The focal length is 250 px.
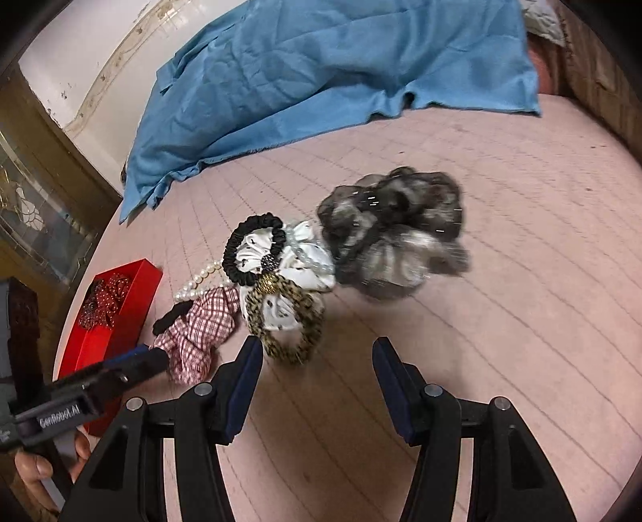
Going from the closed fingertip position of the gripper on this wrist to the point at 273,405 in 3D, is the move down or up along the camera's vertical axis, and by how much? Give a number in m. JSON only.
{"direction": "down", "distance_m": 0.047}

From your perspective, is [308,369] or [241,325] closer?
[308,369]

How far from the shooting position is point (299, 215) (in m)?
0.231

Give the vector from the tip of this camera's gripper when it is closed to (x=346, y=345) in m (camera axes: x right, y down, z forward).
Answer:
(0.017, 0.005, 0.020)

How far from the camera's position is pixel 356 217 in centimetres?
14.7

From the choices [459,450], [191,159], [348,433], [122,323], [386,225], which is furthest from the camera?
[191,159]

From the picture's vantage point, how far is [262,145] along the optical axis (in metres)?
0.374

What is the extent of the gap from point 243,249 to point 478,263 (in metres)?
0.175

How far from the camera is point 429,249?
13.1cm

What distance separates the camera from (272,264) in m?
0.173

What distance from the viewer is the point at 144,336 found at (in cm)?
23.5

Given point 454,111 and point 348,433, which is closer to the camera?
point 348,433

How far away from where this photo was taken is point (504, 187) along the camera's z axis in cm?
15.5

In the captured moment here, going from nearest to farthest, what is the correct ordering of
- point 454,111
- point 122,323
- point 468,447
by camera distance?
point 468,447 < point 122,323 < point 454,111

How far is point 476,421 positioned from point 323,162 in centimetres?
28.2

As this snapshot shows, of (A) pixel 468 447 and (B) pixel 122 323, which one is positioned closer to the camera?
(A) pixel 468 447

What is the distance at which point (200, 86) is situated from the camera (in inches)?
13.33

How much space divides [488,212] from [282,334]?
18.2cm

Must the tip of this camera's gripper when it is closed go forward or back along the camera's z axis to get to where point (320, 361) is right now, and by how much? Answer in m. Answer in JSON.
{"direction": "forward", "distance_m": 0.021}

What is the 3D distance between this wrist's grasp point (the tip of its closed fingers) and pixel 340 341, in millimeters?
27

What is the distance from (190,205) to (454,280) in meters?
0.393

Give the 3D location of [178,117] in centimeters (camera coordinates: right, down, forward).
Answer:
(-28.9, -33.3, 37.4)

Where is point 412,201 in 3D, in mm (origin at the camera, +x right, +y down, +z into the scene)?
(56, -45, 133)

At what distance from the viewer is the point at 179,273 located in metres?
0.266

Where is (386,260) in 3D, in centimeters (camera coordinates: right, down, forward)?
(4.0, -1.0, 13.8)

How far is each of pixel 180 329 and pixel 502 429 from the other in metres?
0.209

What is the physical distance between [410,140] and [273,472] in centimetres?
32.8
